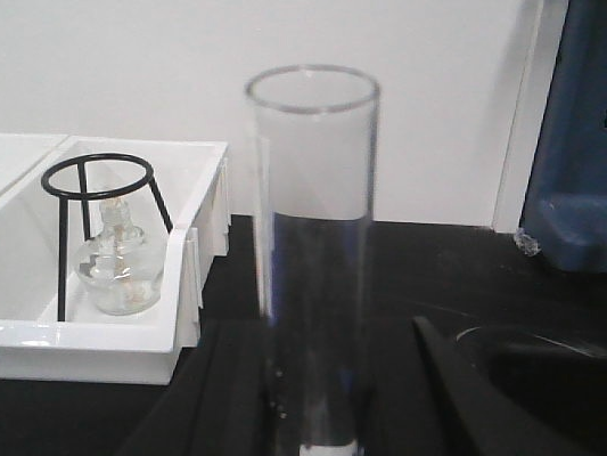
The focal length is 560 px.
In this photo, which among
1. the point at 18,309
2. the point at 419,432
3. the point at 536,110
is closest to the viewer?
the point at 419,432

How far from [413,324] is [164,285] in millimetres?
299

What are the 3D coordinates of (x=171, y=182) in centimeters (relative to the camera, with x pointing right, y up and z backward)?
(-12.8, 4.3, -54.9)

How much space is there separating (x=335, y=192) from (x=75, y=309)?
0.437 m

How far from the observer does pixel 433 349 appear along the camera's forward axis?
0.098 m

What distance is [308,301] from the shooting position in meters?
0.093

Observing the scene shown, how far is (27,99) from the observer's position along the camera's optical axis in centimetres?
60.5

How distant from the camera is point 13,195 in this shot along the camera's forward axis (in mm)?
443

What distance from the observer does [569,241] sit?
51.8cm

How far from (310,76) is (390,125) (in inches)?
20.10

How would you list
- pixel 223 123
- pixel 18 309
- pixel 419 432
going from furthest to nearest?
pixel 223 123, pixel 18 309, pixel 419 432

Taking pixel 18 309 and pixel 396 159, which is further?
pixel 396 159

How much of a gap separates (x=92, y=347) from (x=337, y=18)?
368 millimetres

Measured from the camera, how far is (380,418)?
84 millimetres

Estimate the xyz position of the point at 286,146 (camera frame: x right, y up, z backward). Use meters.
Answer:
(-0.003, 0.013, -0.088)

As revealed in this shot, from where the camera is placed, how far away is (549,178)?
57.1 centimetres

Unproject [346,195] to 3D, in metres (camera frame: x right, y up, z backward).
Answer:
(0.007, 0.005, -0.091)

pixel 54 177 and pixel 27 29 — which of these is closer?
pixel 54 177

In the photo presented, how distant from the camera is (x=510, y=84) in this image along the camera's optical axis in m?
0.561

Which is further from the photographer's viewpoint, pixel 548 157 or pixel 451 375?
pixel 548 157

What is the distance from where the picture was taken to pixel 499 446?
71 millimetres

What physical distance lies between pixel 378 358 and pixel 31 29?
1.946 ft

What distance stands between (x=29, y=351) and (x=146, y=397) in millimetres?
87
